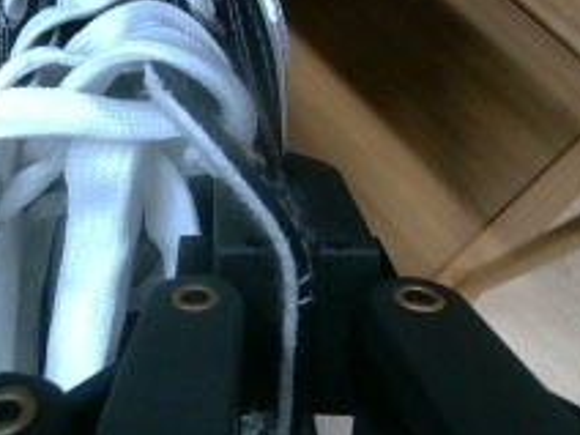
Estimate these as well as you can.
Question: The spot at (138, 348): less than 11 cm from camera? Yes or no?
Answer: yes

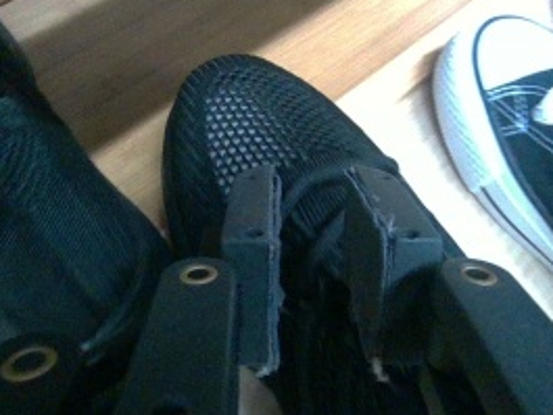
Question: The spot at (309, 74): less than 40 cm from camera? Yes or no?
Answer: yes

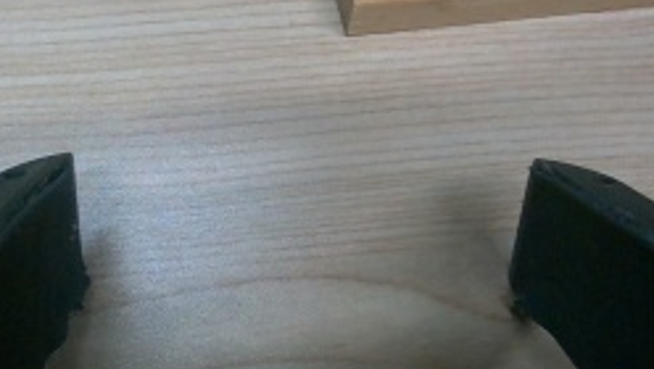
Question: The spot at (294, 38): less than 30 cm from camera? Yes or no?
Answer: yes

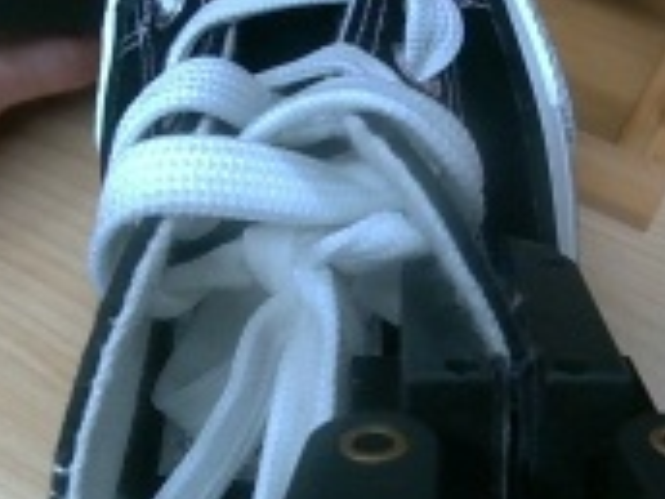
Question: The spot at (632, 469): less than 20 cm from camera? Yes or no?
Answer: yes

